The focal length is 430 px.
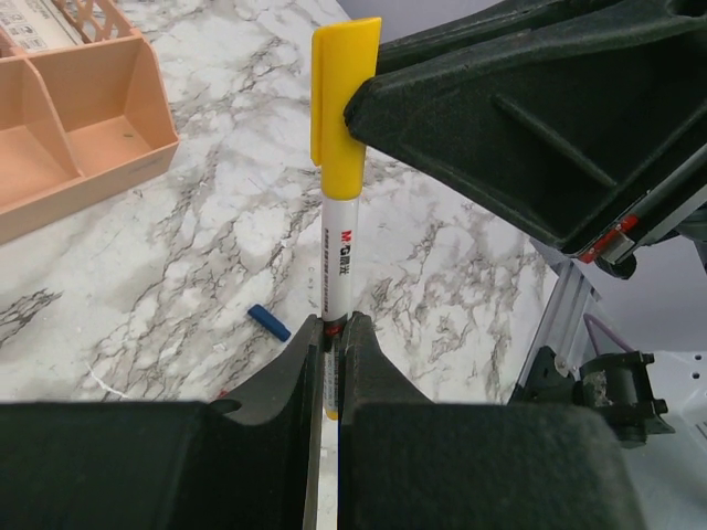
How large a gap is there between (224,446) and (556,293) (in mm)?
715

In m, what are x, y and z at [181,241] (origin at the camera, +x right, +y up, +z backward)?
(-0.147, 0.025, -0.361)

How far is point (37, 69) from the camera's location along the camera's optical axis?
0.27m

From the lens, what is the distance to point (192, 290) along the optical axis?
1.146ft

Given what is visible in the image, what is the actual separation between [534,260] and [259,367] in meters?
0.49

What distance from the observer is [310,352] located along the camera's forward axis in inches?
4.17

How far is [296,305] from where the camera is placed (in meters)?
0.40

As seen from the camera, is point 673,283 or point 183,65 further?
point 673,283

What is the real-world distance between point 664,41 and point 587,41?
0.98 inches

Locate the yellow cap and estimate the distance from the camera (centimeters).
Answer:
(341, 105), 9.6 centimeters

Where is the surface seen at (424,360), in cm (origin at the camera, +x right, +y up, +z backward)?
(7.2, -9.6, -46.3)

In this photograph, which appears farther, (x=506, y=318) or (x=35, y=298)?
(x=506, y=318)

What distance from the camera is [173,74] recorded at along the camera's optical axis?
0.42m

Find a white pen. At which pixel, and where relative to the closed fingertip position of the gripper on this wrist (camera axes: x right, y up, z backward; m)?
[338,254], offset (0.002, 0.023, 0.030)

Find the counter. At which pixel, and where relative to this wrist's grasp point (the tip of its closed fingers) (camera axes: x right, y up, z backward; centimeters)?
(221,243), offset (-11.3, 4.3, -23.2)

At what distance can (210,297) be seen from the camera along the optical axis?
0.36 meters

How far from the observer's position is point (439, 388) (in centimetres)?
46.0

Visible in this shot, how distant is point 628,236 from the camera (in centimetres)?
13.1

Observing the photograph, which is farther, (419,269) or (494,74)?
(419,269)

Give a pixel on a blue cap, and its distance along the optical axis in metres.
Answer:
(270, 321), 0.368 metres

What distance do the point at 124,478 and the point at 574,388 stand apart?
53.9 centimetres
